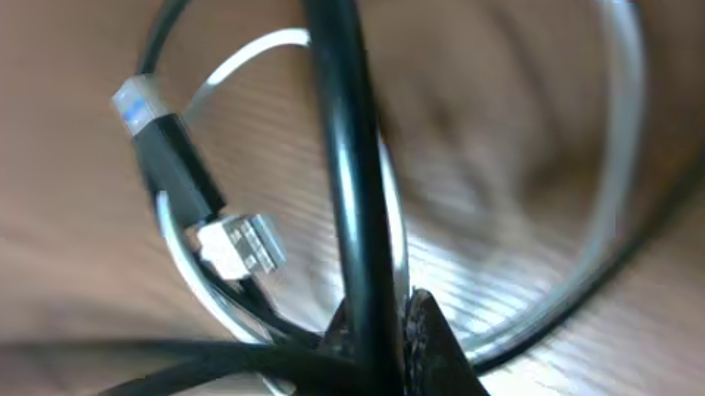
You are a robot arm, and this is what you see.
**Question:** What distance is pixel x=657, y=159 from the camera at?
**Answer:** approx. 127 mm

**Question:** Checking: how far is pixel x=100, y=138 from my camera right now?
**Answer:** approx. 225 mm

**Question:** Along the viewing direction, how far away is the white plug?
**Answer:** approx. 125 mm

